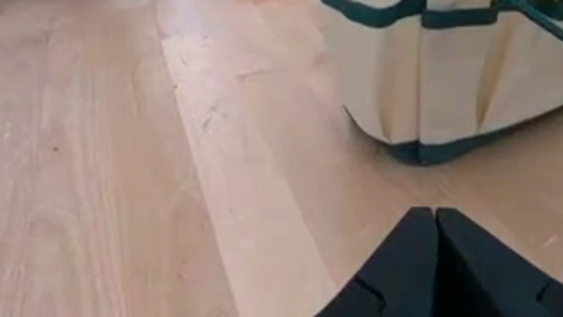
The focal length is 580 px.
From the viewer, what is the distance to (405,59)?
0.911 ft

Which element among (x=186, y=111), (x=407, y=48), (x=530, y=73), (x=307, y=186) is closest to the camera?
(x=407, y=48)

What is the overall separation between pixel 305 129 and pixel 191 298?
0.144 metres

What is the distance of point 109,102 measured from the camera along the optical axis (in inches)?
17.61

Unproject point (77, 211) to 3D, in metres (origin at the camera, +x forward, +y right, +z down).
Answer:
(0.351, -0.114, 0.029)

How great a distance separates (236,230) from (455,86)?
140 mm

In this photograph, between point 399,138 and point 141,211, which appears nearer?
point 399,138

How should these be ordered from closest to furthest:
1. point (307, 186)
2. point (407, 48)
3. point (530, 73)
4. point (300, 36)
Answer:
point (407, 48), point (530, 73), point (307, 186), point (300, 36)

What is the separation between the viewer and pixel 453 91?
0.295m

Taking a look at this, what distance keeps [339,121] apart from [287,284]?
138mm

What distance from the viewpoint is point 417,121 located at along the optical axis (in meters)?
0.306

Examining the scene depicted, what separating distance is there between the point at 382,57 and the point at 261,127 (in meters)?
0.136

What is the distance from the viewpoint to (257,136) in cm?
38.5

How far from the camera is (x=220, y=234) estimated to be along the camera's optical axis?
316mm

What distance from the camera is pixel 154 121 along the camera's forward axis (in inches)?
16.39

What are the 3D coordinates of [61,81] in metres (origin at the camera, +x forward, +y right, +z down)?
(0.483, -0.171, -0.062)

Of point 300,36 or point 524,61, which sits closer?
point 524,61

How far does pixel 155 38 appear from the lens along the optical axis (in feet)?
1.735

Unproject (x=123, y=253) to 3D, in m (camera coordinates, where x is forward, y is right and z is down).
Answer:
(0.317, -0.080, 0.049)

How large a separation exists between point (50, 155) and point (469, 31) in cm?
27.9

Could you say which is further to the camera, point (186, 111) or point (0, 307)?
point (186, 111)

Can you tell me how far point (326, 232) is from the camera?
305 mm

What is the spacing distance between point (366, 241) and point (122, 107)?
0.226 metres
